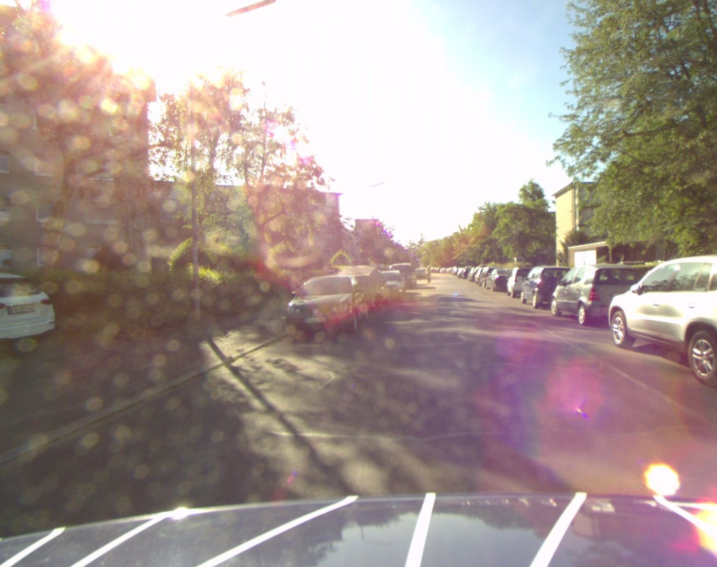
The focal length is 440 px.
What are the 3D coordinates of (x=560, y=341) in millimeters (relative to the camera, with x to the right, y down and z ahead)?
(4381, 1240, 8917)

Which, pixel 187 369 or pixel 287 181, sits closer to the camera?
pixel 187 369

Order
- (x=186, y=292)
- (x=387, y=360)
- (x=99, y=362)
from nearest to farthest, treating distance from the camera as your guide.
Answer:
(x=387, y=360) → (x=99, y=362) → (x=186, y=292)

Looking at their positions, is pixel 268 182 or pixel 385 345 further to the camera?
pixel 268 182

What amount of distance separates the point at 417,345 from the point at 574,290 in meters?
4.95

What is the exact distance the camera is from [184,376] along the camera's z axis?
802 centimetres

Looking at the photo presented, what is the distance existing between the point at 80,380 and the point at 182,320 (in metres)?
4.78

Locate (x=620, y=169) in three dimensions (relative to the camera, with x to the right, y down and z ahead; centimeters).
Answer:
(1266, -547, 1936)

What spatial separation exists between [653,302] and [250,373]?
21.7ft

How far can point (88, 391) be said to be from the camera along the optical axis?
7276 millimetres

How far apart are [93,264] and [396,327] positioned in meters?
18.7

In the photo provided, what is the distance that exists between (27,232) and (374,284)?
76.2ft

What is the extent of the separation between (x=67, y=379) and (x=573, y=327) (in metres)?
10.5

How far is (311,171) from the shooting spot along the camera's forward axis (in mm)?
38056

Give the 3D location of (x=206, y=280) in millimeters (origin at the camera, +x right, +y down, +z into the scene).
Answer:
(-4162, -116, 13719)

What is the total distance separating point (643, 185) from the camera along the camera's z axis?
18622 mm

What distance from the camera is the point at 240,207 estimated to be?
104ft

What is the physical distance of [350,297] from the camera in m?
11.6

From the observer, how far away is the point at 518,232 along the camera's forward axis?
5712 centimetres

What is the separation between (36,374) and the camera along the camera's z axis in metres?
8.22

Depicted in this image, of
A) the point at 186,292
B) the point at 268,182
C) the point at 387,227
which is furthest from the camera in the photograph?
the point at 387,227

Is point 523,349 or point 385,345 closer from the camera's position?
point 523,349

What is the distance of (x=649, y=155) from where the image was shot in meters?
19.4
